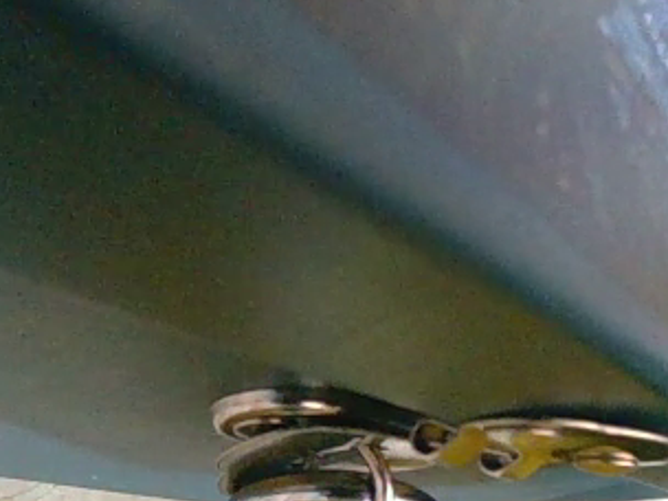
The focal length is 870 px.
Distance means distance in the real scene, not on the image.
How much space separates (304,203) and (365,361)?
2.2 cm

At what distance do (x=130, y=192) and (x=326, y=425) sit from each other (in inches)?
1.62

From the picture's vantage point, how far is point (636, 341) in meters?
0.060

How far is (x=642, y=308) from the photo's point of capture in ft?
0.201

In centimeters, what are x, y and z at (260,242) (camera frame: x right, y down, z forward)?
(-0.4, 0.0, 4.4)

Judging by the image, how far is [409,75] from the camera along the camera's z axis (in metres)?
0.043

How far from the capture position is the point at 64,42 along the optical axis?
0.031 m

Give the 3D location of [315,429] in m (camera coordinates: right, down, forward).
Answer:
(-0.002, 0.016, 0.076)

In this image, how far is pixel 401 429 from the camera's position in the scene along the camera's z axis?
0.076 meters

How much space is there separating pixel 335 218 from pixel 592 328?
0.023 meters

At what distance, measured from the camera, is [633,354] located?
0.198 ft

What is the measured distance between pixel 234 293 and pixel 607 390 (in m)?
0.032

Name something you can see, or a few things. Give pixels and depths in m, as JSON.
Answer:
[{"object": "painted tin", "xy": [207, 78], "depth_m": 0.034}]

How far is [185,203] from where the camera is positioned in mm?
41

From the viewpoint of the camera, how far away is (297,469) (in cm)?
8.0
